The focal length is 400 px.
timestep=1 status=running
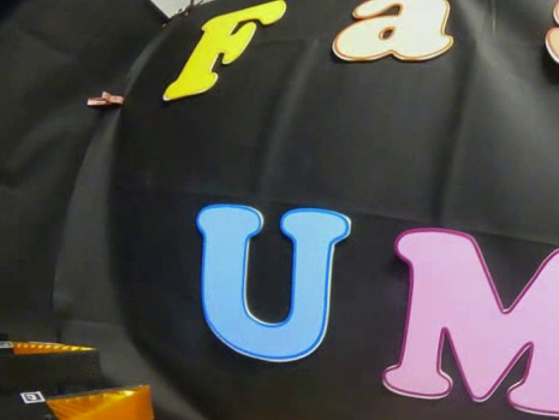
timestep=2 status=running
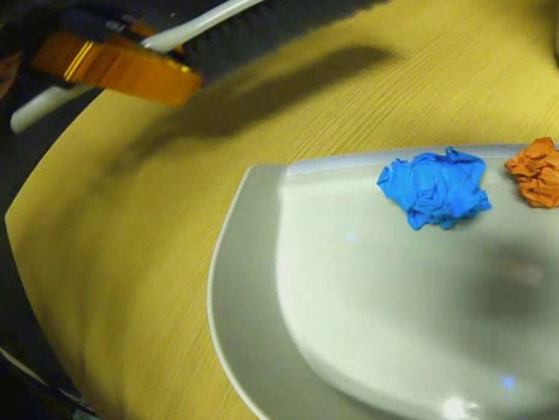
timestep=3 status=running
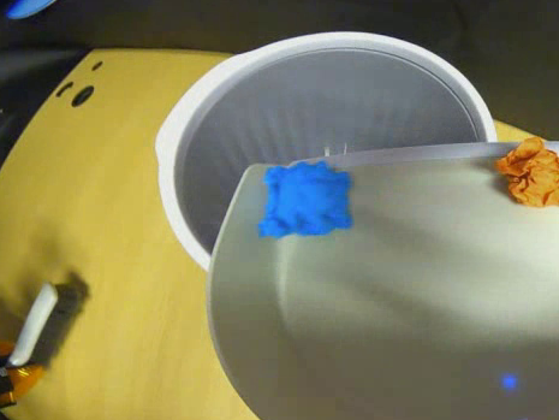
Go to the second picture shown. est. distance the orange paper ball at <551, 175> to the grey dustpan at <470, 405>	0.12 m
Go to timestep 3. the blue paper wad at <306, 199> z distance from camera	0.18 m
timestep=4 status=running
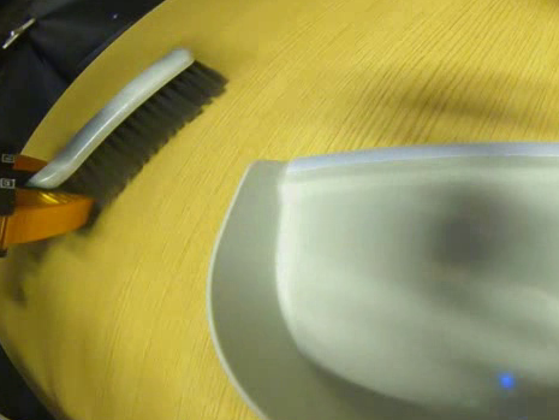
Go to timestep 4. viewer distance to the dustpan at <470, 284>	0.14 m
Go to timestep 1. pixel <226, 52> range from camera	0.77 m
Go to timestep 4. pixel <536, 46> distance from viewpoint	0.18 m
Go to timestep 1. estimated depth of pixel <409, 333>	0.50 m
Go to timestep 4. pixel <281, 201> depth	0.20 m
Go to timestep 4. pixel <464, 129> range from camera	0.18 m
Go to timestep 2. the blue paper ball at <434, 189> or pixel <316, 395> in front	pixel <316, 395>
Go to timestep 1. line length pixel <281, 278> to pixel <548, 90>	0.53 m
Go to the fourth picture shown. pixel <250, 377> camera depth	0.13 m
